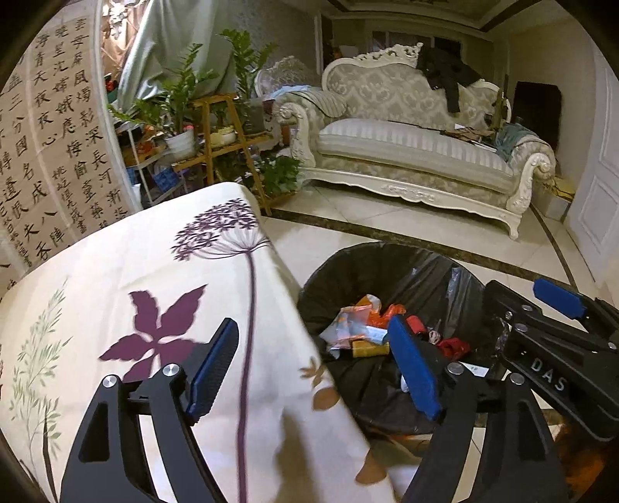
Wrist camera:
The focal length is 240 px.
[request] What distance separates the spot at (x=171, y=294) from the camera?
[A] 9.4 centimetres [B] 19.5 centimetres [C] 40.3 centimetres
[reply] B
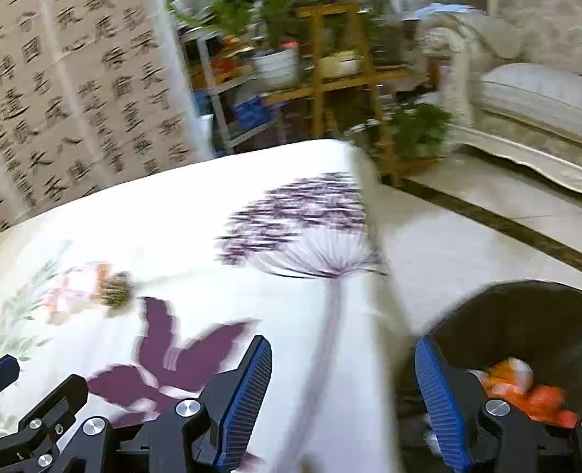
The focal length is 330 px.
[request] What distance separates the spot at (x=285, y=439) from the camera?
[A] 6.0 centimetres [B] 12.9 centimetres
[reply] B
